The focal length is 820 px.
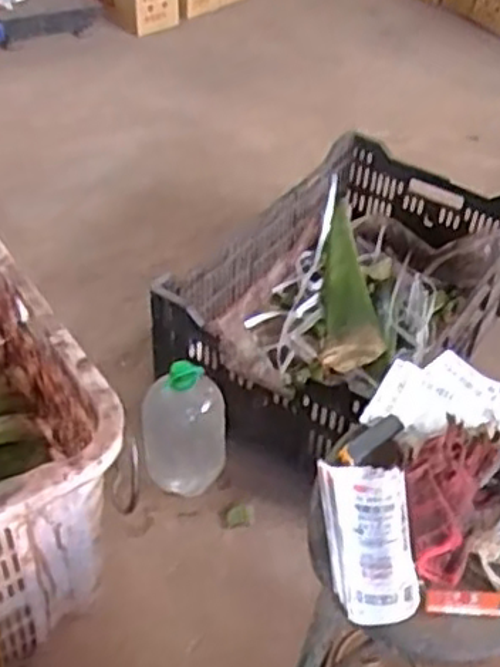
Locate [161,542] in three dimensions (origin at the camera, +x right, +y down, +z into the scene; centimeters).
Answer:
(-12.3, 29.3, 118.8)

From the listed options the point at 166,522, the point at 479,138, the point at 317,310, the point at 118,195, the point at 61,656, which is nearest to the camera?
the point at 61,656

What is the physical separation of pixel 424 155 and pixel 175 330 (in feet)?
3.685

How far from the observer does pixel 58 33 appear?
2478 millimetres

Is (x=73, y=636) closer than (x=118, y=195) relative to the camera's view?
Yes

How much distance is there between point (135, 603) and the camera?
43.86 inches

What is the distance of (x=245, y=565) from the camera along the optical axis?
115.2 centimetres

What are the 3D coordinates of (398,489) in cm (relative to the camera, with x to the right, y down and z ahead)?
(14.7, 15.4, 80.4)

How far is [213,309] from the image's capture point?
1383mm

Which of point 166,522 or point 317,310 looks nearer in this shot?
point 166,522

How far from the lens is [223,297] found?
140.2cm

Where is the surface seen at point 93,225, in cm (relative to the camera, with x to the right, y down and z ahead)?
(-33.7, -23.6, 182.1)

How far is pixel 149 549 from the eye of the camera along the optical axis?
3.855 feet

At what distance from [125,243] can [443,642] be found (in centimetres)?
126.4

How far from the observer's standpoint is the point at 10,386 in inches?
42.30

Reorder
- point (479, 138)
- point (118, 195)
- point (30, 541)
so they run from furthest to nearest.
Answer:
1. point (479, 138)
2. point (118, 195)
3. point (30, 541)

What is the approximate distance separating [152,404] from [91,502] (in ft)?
0.847

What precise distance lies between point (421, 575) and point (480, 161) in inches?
60.34

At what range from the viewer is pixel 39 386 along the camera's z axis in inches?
42.21

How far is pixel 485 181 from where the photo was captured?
202.4cm

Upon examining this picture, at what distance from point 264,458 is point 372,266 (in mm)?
474

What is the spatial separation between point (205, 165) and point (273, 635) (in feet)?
4.016
